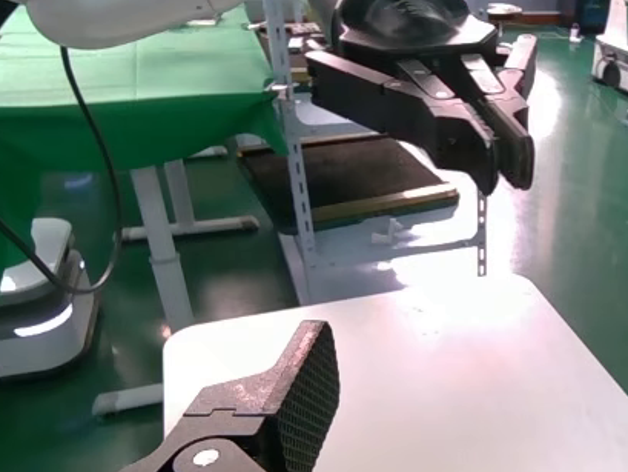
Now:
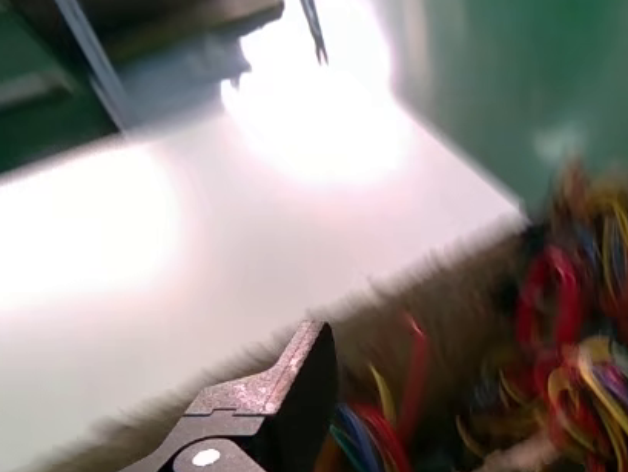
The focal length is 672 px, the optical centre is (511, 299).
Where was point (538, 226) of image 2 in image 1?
out of view
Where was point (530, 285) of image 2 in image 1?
out of view
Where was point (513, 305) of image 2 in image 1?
out of view
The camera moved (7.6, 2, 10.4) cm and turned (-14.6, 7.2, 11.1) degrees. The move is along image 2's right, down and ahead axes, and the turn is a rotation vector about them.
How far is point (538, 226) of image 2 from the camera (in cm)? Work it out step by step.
Same point in image 1: out of view, so can't triangulate
Depth by eye ~ 35.2 cm
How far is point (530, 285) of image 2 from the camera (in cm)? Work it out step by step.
Same point in image 1: out of view, so can't triangulate
Depth by eye ~ 35.1 cm
